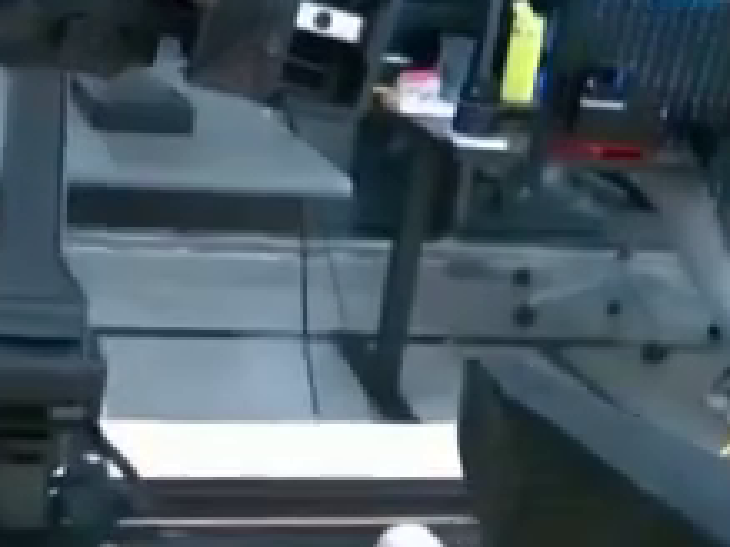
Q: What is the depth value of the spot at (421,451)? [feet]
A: 2.8
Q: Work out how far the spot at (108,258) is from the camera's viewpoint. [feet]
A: 11.7
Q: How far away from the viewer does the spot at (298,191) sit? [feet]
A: 3.4
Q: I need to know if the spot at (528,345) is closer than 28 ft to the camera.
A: Yep
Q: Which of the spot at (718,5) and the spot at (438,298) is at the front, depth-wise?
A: spot at (718,5)
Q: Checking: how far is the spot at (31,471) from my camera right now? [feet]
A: 2.0
